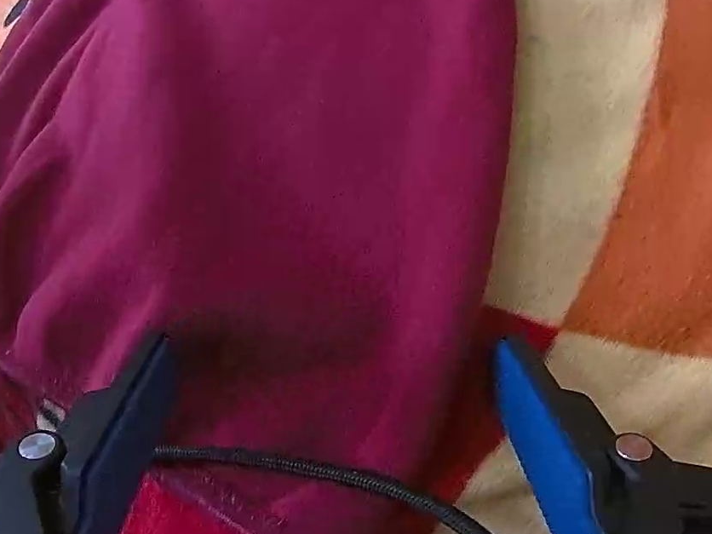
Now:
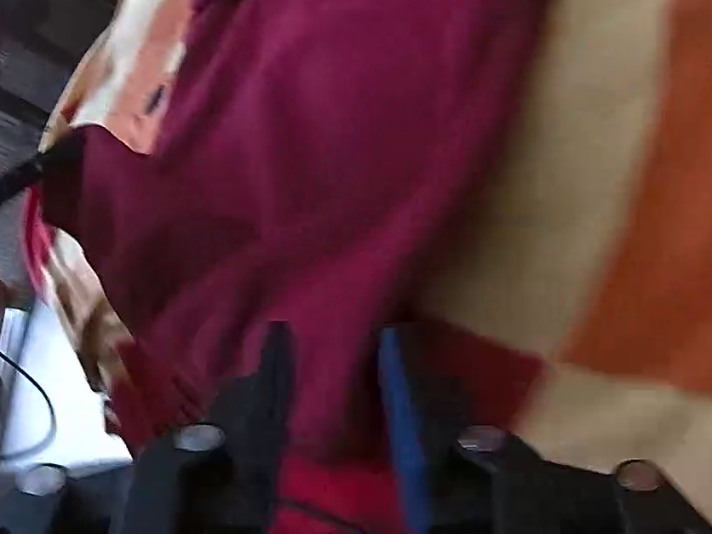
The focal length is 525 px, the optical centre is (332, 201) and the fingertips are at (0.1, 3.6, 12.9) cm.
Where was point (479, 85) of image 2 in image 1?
out of view
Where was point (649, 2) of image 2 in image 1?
out of view
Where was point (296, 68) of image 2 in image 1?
out of view
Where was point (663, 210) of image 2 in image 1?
[681, 147]
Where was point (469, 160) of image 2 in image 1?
[430, 65]
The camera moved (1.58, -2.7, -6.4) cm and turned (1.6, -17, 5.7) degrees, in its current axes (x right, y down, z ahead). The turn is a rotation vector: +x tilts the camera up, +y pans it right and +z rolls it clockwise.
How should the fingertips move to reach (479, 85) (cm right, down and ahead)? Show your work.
Same point in image 1: out of view, so can't triangulate
Depth: about 20.9 cm
Right of the camera: about 6.1 cm
Down from the camera: about -4.8 cm
Offset = (right, down, depth) - fingertips = (6.1, -4.8, 20.9) - (0.1, 3.6, 12.9) = (6.0, -8.4, 8.0) cm
Between the fingers? no
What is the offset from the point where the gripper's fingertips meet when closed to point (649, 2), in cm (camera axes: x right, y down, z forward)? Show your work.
Same point in image 1: out of view, so can't triangulate
Depth: about 18.0 cm
Right of the camera: about 13.3 cm
Down from the camera: about -8.4 cm
Offset = (right, down, depth) - fingertips = (13.3, -8.4, 18.0) - (0.1, 3.6, 12.9) = (13.2, -12.0, 5.1) cm
Between the fingers? no
